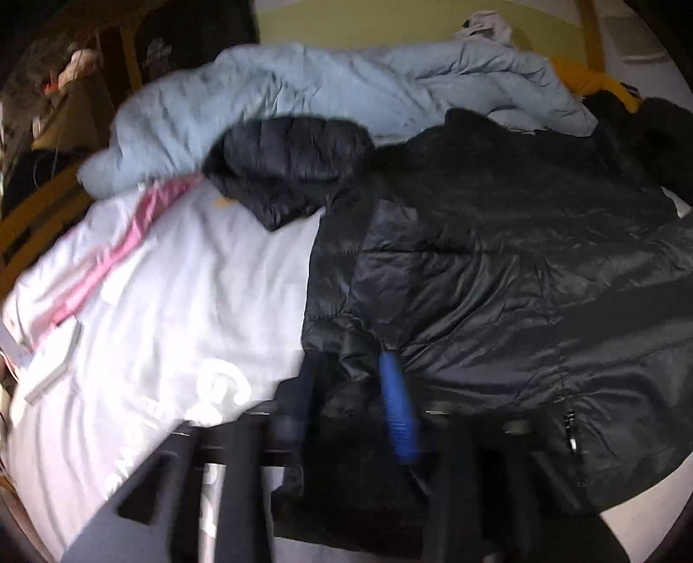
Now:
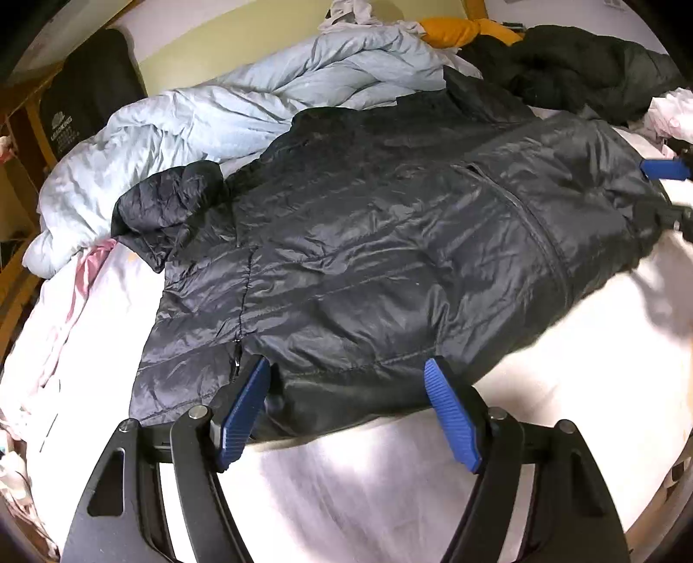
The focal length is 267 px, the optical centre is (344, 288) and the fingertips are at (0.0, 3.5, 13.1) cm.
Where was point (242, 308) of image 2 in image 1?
[554, 346]
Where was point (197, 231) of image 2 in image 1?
[369, 196]
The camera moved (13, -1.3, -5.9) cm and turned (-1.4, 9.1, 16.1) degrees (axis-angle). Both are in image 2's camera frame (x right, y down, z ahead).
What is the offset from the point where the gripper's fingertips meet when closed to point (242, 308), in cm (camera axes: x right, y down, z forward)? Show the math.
In image 1: (554, 346)
Lens distortion: too large to triangulate
Estimated depth ≈ 15.5 cm
Right of the camera ≈ -6.3 cm
Down from the camera ≈ 1.2 cm
Offset = (right, down, depth) − fingertips = (-6.3, 1.2, 15.5) − (0.0, 3.5, 13.1) = (-6.3, -2.3, 2.4) cm
Would the fingertips close on that exact spot? no
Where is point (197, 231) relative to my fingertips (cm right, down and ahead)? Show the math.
In image 1: (369, 196)
Lens distortion: too large to triangulate
Estimated depth ≈ 26.7 cm
Right of the camera ≈ -16.8 cm
Down from the camera ≈ -6.6 cm
Offset = (right, down, depth) − fingertips = (-16.8, -6.6, 26.7) − (0.0, 3.5, 13.1) = (-16.8, -10.1, 13.6) cm
Would the fingertips close on that exact spot? no
